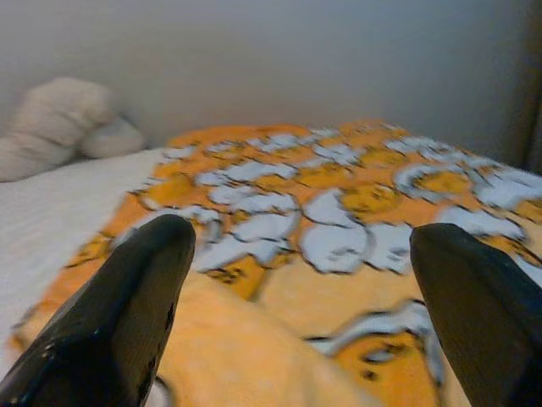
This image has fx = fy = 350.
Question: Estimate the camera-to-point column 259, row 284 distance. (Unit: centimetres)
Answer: 42.0 cm

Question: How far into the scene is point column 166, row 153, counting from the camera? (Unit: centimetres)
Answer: 107.1 cm

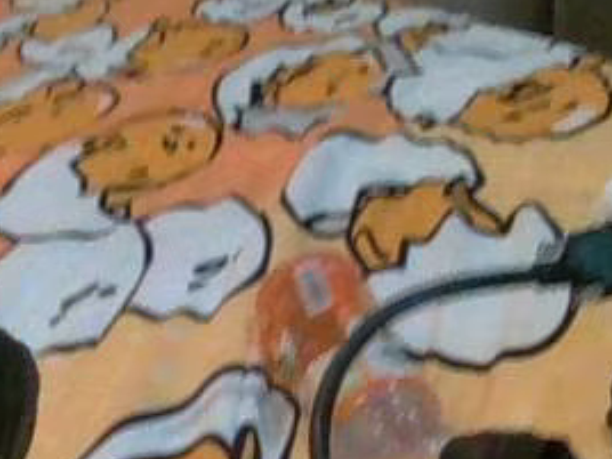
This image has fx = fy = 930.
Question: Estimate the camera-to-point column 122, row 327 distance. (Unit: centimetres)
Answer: 46.9 cm

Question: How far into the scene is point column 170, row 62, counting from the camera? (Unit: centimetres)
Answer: 85.6 cm

